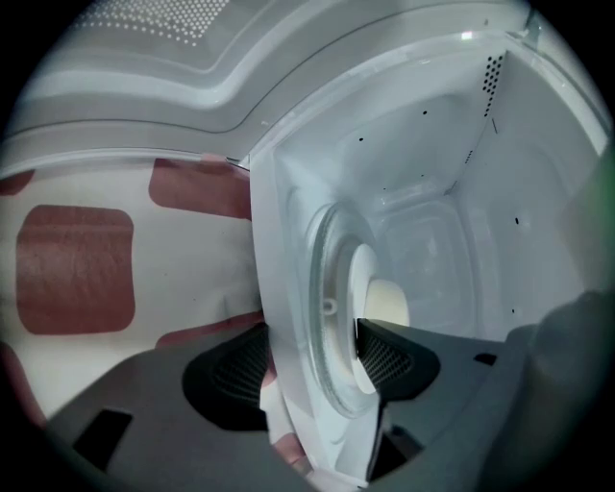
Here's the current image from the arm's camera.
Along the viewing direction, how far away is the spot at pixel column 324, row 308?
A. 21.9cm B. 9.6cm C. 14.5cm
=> B
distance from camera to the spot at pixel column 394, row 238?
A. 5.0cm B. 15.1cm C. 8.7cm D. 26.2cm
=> D
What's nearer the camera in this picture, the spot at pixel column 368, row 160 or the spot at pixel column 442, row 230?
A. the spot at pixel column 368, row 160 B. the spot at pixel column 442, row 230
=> A
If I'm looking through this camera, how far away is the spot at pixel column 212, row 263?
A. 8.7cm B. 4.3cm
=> A
